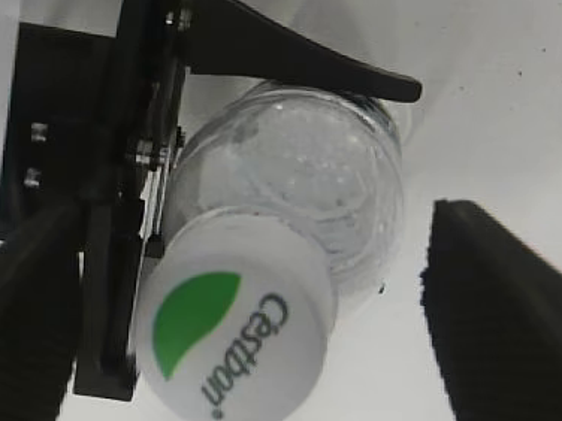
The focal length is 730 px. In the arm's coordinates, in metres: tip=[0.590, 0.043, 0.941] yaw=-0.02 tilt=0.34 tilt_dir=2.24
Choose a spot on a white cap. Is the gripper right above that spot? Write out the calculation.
White cap: pixel (236, 305)
Going straight down, the gripper lands at: (255, 260)
Offset right in the picture: about -0.002 m
Offset up in the picture: about -0.005 m
Picture right, in the arm's axes = (cos(yaw), sin(yaw)) = (cos(-0.02), sin(-0.02)) = (1.000, -0.020)
Picture up, in the arm's axes = (-sin(yaw), cos(yaw)) = (0.020, 1.000)
Move = offset right * picture right + offset up * picture up = -0.002 * (1.000, -0.020) + (-0.005) * (0.020, 1.000) = (-0.002, -0.005) m
New position = tip + move = (0.590, 0.043) + (-0.002, -0.005) = (0.588, 0.038) m
Length of the move = sqrt((-0.002)^2 + (-0.005)^2) = 0.005 m
Lined up (within 0.02 m)? 0.005 < 0.02, so yes
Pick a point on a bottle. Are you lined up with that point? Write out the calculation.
Bottle: pixel (223, 362)
Going straight down, the gripper lands at: (255, 260)
Offset right in the picture: about -0.004 m
Offset up in the picture: about -0.014 m
Picture right, in the arm's axes = (cos(yaw), sin(yaw)) = (cos(-0.02), sin(-0.02)) = (1.000, -0.020)
Picture up, in the arm's axes = (-sin(yaw), cos(yaw)) = (0.020, 1.000)
Move = offset right * picture right + offset up * picture up = -0.004 * (1.000, -0.020) + (-0.014) * (0.020, 1.000) = (-0.004, -0.014) m
New position = tip + move = (0.590, 0.043) + (-0.004, -0.014) = (0.586, 0.029) m
Length of the move = sqrt((-0.004)^2 + (-0.014)^2) = 0.015 m
Lined up (within 0.02 m)? 0.015 < 0.02, so yes
